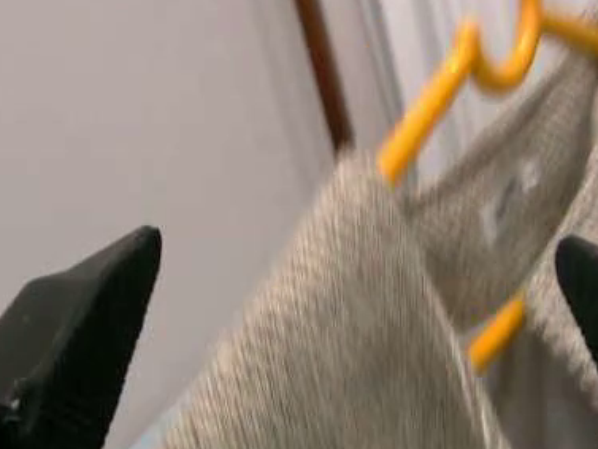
What's the distance to the surface at (x=180, y=30) from the camera position?
=> 31.1 inches
Give the depth of the surface at (x=207, y=333) relative to the camera.
=> 31.2 inches
Which lies at a shorter distance from the camera: the surface at (x=219, y=278) or the surface at (x=19, y=192)?
=> the surface at (x=19, y=192)
Which of these two is further from the camera: the surface at (x=226, y=283), the surface at (x=24, y=151)?
=> the surface at (x=226, y=283)
Camera distance of the surface at (x=192, y=165)?
=> 31.3 inches
